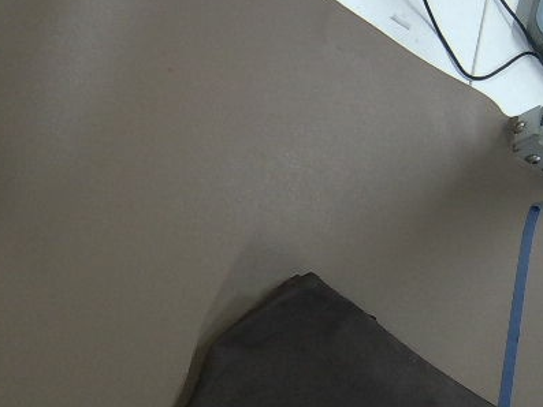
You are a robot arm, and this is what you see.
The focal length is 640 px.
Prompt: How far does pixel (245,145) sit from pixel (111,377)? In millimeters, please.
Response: 151 mm

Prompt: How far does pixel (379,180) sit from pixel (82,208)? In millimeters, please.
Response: 191 mm

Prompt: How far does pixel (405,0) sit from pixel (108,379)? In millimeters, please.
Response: 488 mm

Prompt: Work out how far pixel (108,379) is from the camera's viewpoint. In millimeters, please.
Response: 294 mm

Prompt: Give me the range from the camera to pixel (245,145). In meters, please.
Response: 0.370 m

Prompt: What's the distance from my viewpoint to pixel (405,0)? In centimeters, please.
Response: 63.6 cm

